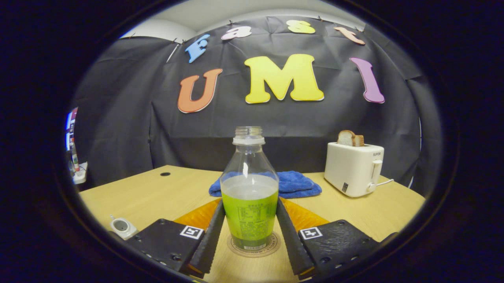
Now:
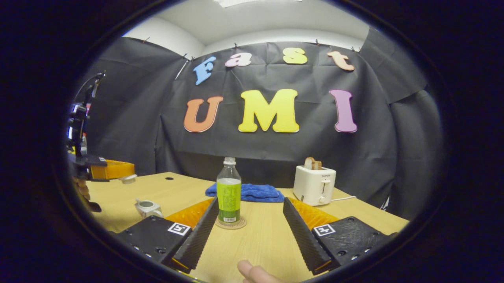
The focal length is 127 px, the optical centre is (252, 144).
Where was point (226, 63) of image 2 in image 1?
[222, 37]
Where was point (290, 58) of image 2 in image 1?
[296, 28]
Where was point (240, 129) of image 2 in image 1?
[248, 100]
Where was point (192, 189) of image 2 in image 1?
[193, 187]
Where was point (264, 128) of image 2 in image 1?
[280, 97]
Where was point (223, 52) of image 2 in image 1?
[217, 29]
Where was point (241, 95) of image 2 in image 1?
[245, 62]
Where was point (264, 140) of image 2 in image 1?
[281, 112]
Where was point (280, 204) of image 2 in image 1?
[315, 199]
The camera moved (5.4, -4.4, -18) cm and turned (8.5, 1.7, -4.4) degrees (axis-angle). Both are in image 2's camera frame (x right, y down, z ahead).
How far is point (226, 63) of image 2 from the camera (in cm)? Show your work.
Match in image 1: (222, 37)
Lens distortion: too large to triangulate
Depth ≈ 95.6 cm
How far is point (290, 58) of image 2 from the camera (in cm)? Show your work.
Match in image 1: (296, 28)
Lens distortion: too large to triangulate
Depth ≈ 77.4 cm
